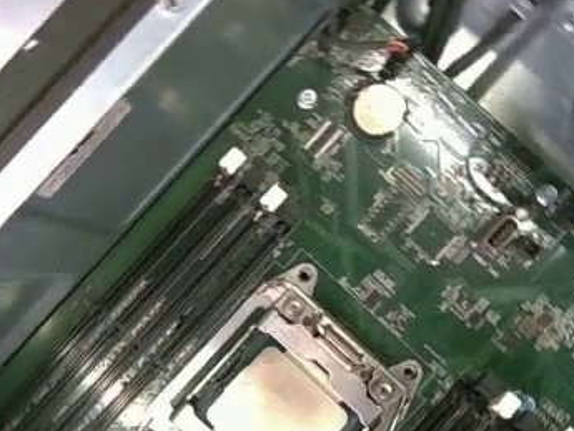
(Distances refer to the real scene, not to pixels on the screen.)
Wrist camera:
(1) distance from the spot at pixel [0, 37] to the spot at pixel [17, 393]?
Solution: Approximately 15.5 cm
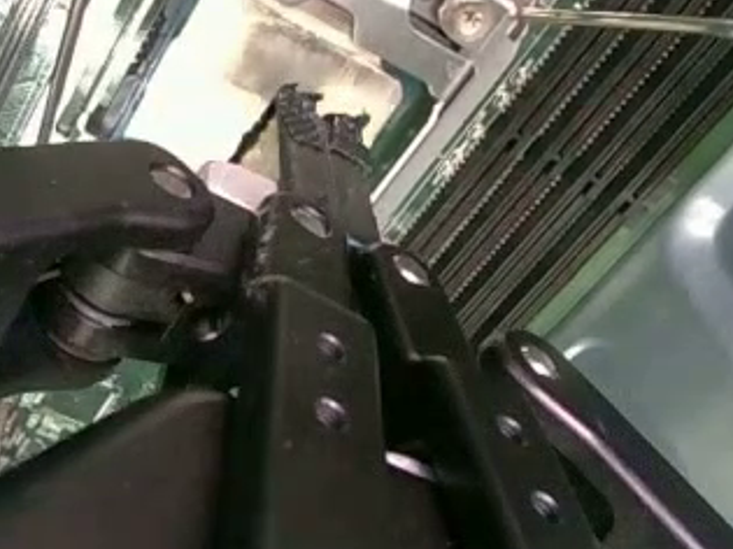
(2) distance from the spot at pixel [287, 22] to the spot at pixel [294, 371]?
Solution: Approximately 9.4 cm
